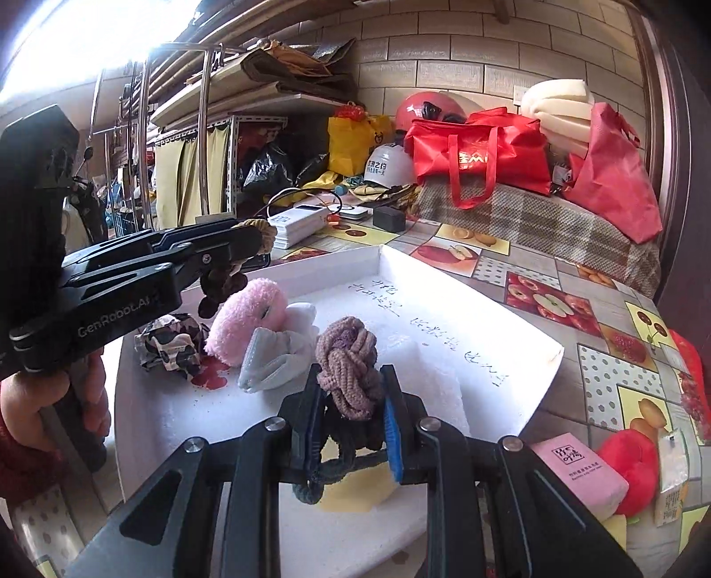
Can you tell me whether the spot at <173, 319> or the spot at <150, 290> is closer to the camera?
the spot at <150, 290>
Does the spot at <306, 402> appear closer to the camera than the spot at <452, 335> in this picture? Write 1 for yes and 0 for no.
1
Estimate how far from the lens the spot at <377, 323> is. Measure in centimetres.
26.7 cm
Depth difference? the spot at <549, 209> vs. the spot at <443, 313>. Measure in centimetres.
23.4 cm
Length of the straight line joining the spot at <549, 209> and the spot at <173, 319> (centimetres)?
75.6 cm
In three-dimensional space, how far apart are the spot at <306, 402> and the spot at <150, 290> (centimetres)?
7.3 cm
